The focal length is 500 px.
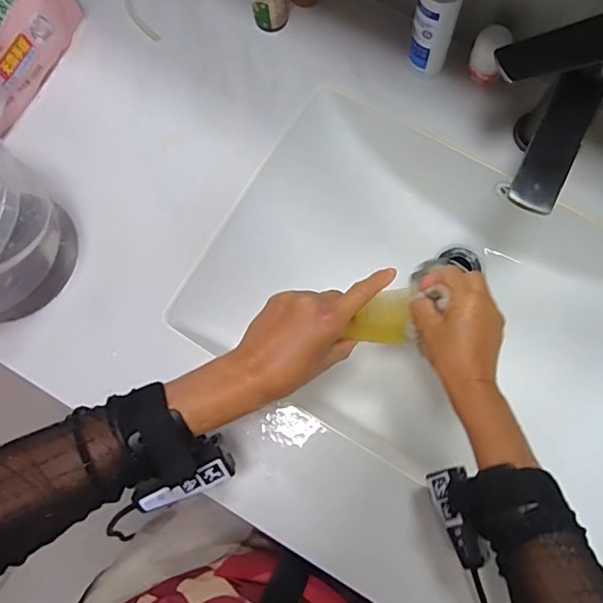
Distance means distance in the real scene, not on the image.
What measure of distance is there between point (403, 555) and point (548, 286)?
14.06 inches

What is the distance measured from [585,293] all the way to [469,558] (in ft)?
1.151

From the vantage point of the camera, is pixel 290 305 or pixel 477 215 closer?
pixel 290 305

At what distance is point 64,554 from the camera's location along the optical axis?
53.5cm

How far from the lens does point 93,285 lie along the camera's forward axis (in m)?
0.517

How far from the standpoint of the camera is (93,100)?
0.553m

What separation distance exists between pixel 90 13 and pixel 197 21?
0.126 meters

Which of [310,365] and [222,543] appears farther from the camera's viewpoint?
[222,543]

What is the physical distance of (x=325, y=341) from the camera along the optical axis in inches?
14.95

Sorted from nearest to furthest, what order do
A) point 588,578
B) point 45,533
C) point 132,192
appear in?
point 588,578 → point 45,533 → point 132,192

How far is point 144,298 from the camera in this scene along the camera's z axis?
1.661 feet

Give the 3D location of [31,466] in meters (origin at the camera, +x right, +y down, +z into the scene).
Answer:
(-0.163, 0.099, 0.328)

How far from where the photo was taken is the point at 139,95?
21.67 inches

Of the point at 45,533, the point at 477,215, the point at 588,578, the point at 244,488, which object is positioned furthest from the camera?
the point at 477,215

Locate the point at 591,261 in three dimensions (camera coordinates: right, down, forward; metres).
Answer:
(0.347, -0.048, 0.560)

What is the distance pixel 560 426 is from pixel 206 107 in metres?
0.531

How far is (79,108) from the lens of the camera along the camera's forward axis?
0.552 m

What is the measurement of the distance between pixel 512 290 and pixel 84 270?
19.76 inches

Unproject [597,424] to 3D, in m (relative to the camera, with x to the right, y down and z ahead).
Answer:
(0.317, 0.131, 0.511)

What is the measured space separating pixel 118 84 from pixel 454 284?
42.2 cm

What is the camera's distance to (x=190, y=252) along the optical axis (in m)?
0.510

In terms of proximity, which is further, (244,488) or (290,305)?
(244,488)

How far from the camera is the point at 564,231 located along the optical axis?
1.900 ft
